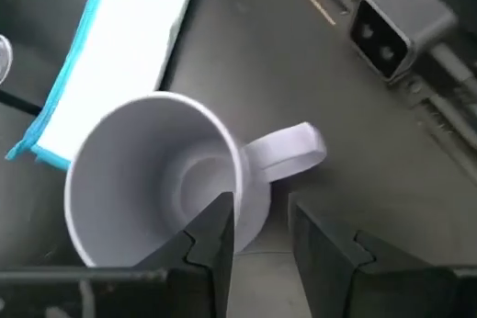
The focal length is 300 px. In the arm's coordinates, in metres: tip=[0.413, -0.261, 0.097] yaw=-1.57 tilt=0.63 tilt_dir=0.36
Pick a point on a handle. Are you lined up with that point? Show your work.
Handle: at (289, 151)
Spot straight below the gripper: (286, 216)
Gap right in the image ≈ 0.010 m
Gap up in the image ≈ 0.024 m
Image right, in the arm's axes = (cos(yaw), sin(yaw)) = (cos(-1.57), sin(-1.57)) = (0.001, -1.000)
Image up, in the arm's axes = (-sin(yaw), cos(yaw)) = (1.000, 0.001)
Move = gap right · image right + gap up · image up = 0.010 · (0.001, -1.000) + 0.024 · (1.000, 0.001) = (0.024, -0.010) m
Goal = tip + move = (0.413, -0.261) + (0.024, -0.010) = (0.437, -0.271) m
Length of the move = √(0.024² + (-0.010)²) = 0.026 m
Lined up (within 0.02 m)? 0.026 ≥ 0.02, so no
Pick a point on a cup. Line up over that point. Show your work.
Cup: at (162, 157)
Spot straight below the gripper: (286, 216)
Gap right in the image ≈ -0.074 m
Gap up in the image ≈ 0.036 m
Image right, in the arm's axes = (cos(yaw), sin(yaw)) = (cos(-1.57), sin(-1.57)) = (0.001, -1.000)
Image up, in the arm's axes = (-sin(yaw), cos(yaw)) = (1.000, 0.001)
Move = gap right · image right + gap up · image up = -0.074 · (0.001, -1.000) + 0.036 · (1.000, 0.001) = (0.036, 0.074) m
Goal = tip + move = (0.413, -0.261) + (0.036, 0.074) = (0.449, -0.187) m
Length of the move = √(0.036² + 0.074²) = 0.082 m
Already lined up (within 0.02 m)? 0.082 ≥ 0.02, so no
